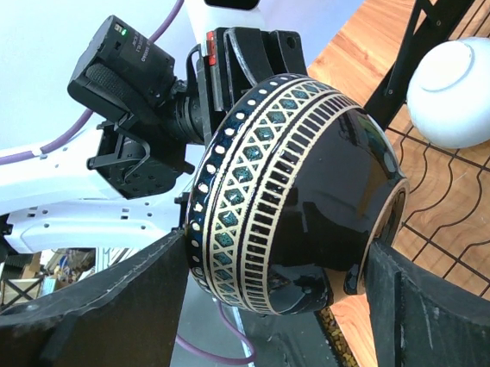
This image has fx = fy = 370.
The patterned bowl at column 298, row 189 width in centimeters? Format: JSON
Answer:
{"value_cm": 6.6}
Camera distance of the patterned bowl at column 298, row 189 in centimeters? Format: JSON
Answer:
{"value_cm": 12.1}
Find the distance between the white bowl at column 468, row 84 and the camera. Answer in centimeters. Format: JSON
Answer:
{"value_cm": 34.1}
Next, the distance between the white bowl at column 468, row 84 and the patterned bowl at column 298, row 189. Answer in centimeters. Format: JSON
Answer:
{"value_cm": 29.1}
